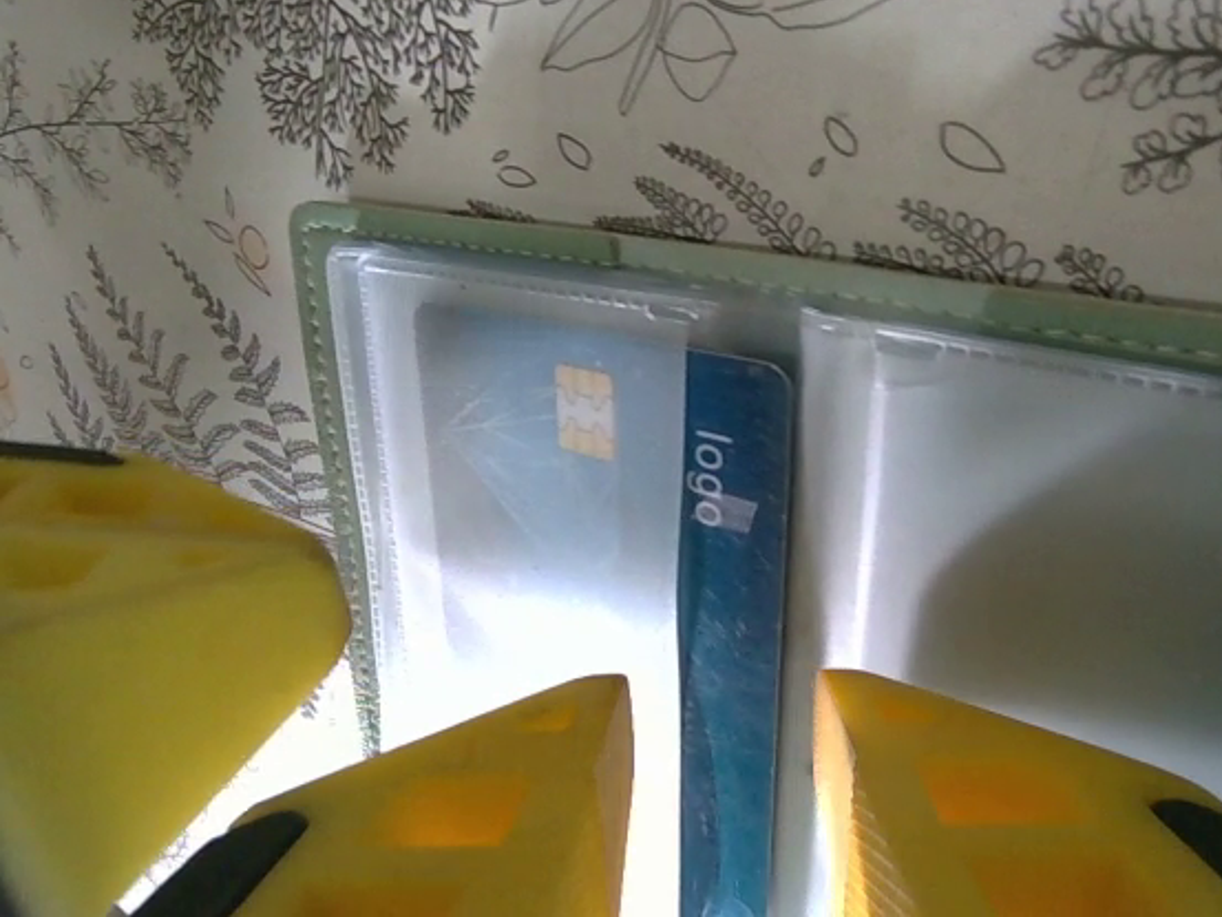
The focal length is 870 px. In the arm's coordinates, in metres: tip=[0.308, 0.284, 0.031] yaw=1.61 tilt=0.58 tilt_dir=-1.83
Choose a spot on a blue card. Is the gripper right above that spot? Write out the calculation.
Blue card: pixel (732, 586)
Where the gripper would land: (781, 654)
Gap right in the image ≈ -0.007 m
Gap up in the image ≈ 0.007 m
Image right, in the arm's axes = (cos(yaw), sin(yaw)) = (cos(1.61), sin(1.61)) = (-0.039, 0.999)
Image up, in the arm's axes = (-sin(yaw), cos(yaw)) = (-0.999, -0.039)
Move = gap right × image right + gap up × image up = -0.007 × (-0.039, 0.999) + 0.007 × (-0.999, -0.039) = (-0.007, -0.007) m
Target = tip + move = (0.308, 0.284) + (-0.007, -0.007) = (0.301, 0.277) m
Distance to move = √((-0.007)² + (-0.007)²) = 0.010 m
Lined up (within 0.02 m)? 0.010 < 0.02, so yes
